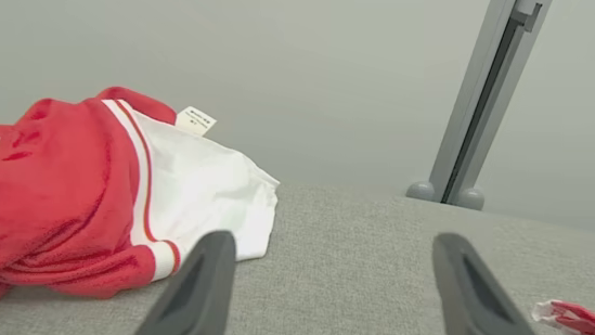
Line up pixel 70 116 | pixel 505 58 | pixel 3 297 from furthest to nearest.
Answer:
1. pixel 505 58
2. pixel 70 116
3. pixel 3 297

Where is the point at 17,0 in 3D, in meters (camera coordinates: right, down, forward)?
(-0.332, -0.198, 0.685)

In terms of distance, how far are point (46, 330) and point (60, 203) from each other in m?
0.061

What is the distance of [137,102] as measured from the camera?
0.391 meters

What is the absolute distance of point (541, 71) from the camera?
2.223ft

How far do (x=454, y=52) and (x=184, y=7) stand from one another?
33.5 centimetres

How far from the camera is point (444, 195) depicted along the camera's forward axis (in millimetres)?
787

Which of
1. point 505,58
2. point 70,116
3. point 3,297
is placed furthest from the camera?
point 505,58

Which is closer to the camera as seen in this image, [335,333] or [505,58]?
[335,333]

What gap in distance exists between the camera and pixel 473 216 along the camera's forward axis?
429mm

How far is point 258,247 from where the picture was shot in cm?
33.4

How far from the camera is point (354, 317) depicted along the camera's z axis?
29.4 cm

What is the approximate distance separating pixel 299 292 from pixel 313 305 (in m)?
0.013

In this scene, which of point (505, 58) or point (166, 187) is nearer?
point (166, 187)

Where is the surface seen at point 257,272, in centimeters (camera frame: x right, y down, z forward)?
(-2.4, 6.3, 31.9)

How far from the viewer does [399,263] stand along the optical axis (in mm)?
347

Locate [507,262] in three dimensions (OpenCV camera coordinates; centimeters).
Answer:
(15.3, 6.9, 37.1)

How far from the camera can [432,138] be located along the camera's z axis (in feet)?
2.383

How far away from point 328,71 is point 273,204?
0.343 m

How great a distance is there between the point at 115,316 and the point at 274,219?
0.438 feet

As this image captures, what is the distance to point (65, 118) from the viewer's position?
0.339 m

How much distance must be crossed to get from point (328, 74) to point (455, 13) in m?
0.173

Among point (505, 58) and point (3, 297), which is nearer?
point (3, 297)
